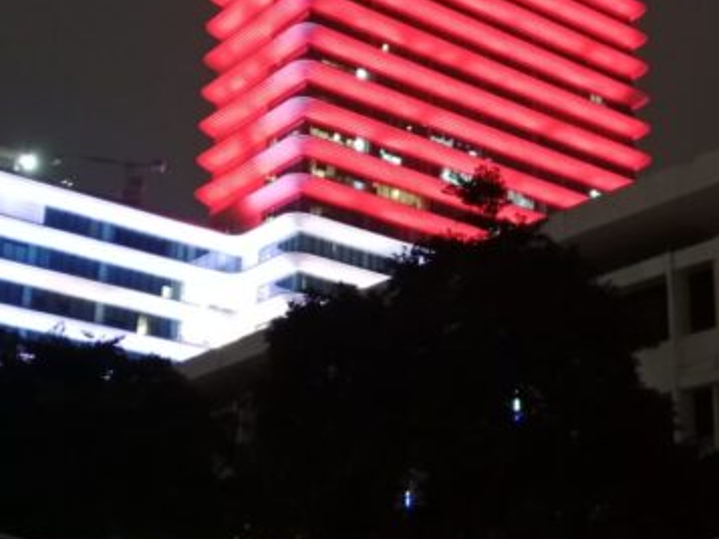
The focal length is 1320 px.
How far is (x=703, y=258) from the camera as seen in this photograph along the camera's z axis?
46144 millimetres

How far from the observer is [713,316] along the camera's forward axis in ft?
151

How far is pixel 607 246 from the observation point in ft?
175

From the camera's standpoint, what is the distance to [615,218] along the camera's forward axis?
168ft

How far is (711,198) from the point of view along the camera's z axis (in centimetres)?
4941

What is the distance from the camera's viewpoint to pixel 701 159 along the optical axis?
49.1m

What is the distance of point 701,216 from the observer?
50.8 m

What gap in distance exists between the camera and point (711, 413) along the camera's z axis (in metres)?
45.3

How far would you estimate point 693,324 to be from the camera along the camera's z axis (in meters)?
46.7
